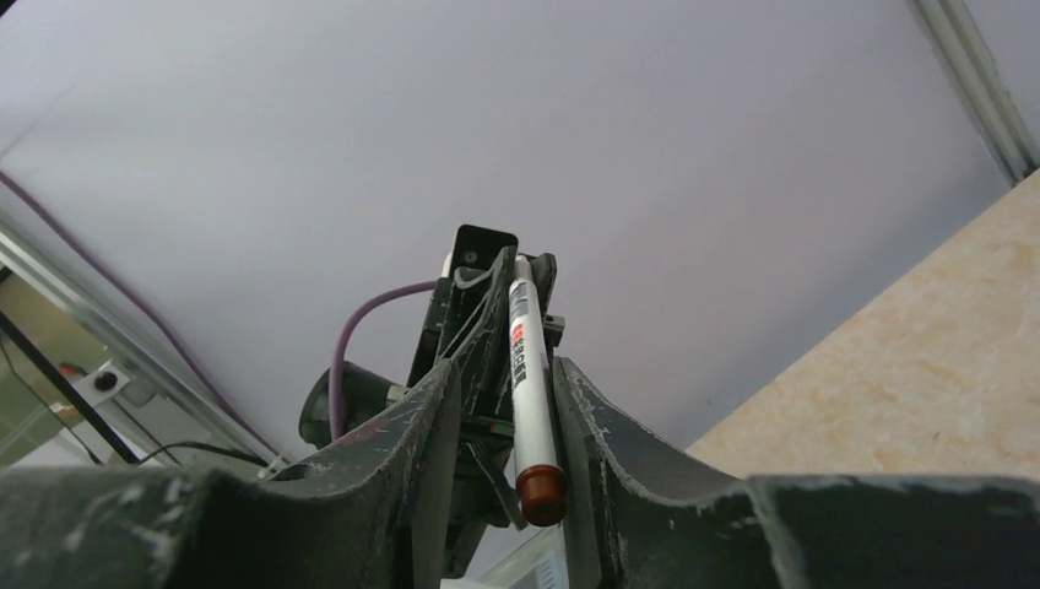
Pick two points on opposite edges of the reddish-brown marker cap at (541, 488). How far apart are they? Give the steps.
Actual size ≈ 1.2 cm
Edge pixels: (541, 465), (541, 525)
Size in the image = 525 − 465 = 60 px
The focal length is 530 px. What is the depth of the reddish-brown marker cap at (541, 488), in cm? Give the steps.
Distance = focal length × actual size ÷ size in the image = 530 × 1.2 ÷ 60 = 10.6 cm
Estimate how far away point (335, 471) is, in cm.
7.4
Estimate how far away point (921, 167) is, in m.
0.699
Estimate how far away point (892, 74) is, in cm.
66.4
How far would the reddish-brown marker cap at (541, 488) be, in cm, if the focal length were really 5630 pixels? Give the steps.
Distance = focal length × actual size ÷ size in the image = 5630 × 1.2 ÷ 60 = 112.6 cm
